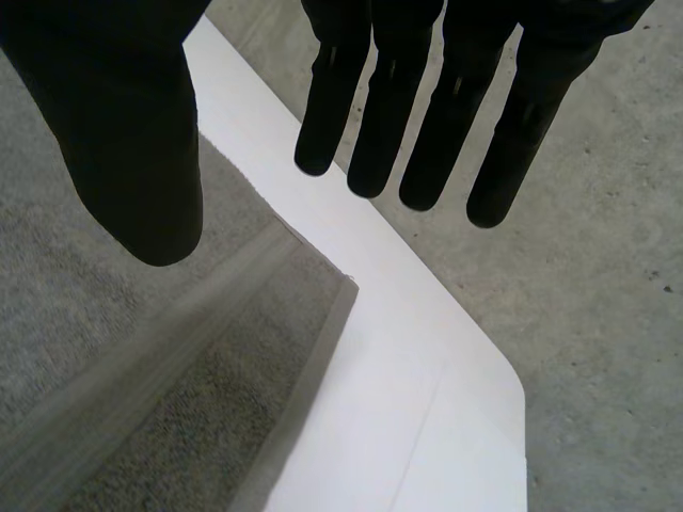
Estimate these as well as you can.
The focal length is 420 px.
Along the viewing direction, how far away is the spot at 521,308, in millimeters? 570
Along the viewing direction, how far away is the spot at 622,405, in millimeters? 547
Along the viewing direction, how far away is the concrete floor at 598,277, in millimeters? 522
Along the viewing direction, how far away is the spot at 295,326, in millimeters? 303
